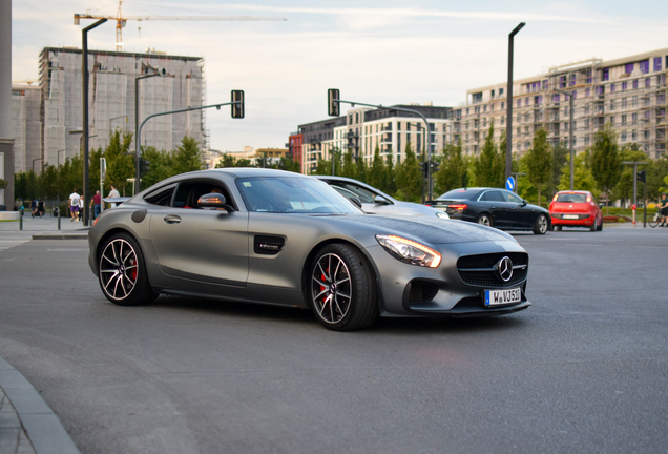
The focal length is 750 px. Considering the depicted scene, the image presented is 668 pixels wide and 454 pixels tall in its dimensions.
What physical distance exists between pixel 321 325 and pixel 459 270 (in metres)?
1.25

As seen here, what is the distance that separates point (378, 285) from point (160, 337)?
1.76m

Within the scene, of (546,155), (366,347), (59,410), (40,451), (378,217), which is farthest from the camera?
(546,155)

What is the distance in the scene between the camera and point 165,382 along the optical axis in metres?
4.48

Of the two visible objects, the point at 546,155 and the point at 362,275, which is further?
the point at 546,155

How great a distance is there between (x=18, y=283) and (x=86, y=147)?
18623 mm

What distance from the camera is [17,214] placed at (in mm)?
43656

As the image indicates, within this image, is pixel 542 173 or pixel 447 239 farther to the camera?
pixel 542 173

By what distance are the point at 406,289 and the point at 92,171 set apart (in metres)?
54.5

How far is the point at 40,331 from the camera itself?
620 cm

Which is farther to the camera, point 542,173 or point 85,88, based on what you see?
point 542,173

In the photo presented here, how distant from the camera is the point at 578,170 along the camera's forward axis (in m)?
75.7

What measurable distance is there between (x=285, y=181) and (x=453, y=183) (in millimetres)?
61109

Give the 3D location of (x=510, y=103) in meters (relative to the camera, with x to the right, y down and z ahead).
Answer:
(7.25, -5.05, 30.83)

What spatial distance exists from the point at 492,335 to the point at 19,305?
4785 millimetres

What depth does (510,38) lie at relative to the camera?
29.2m

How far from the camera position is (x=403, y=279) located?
19.1 feet

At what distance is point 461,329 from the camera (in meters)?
6.28

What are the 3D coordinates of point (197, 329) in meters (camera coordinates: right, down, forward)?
(-1.13, 0.85, 6.28)

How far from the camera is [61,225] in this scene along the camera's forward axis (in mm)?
31984

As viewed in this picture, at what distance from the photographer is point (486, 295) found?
611 cm

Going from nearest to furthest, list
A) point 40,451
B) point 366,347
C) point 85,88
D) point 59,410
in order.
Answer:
point 40,451, point 59,410, point 366,347, point 85,88

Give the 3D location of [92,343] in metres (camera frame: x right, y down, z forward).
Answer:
(-1.82, 0.88, 5.69)
